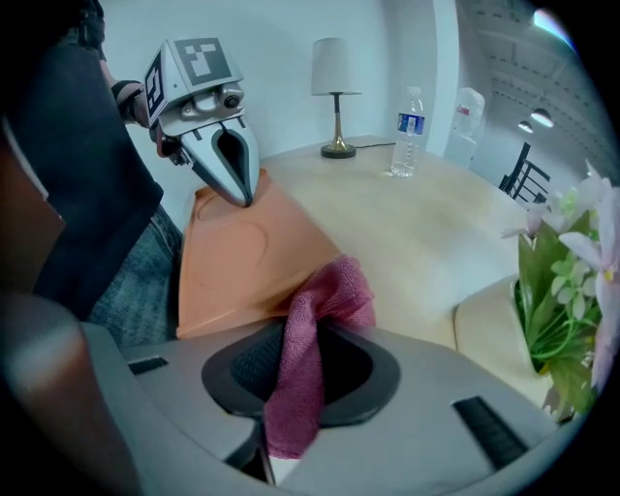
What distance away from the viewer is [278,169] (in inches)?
17.42

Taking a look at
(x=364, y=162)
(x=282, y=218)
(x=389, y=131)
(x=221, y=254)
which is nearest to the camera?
(x=221, y=254)

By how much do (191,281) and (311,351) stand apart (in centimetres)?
11.6

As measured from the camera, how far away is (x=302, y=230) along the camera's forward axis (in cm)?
13.4

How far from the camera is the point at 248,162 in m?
0.15

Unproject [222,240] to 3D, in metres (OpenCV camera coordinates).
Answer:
(-0.087, -0.006, 0.138)

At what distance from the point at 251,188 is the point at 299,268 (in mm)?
118

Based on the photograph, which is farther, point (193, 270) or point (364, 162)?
point (364, 162)

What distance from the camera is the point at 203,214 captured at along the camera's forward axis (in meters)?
0.18

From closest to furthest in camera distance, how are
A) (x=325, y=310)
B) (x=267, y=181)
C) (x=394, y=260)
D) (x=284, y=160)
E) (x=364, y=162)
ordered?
(x=325, y=310), (x=394, y=260), (x=267, y=181), (x=364, y=162), (x=284, y=160)

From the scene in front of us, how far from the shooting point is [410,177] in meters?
0.33

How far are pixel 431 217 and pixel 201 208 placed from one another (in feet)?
1.30

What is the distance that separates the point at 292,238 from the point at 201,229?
121mm

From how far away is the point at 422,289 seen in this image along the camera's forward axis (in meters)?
0.15

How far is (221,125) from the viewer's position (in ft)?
0.40

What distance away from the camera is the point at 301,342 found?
0.08 m

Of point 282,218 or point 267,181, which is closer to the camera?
point 282,218

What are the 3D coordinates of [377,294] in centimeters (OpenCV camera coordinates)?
(8.1, 5.5, 15.6)

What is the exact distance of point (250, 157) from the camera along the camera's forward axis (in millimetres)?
154

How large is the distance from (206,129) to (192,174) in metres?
0.50

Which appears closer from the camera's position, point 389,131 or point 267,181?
point 267,181

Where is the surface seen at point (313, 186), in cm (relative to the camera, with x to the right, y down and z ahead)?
(1.4, -14.3, 33.3)

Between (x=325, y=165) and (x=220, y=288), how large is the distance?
447 millimetres
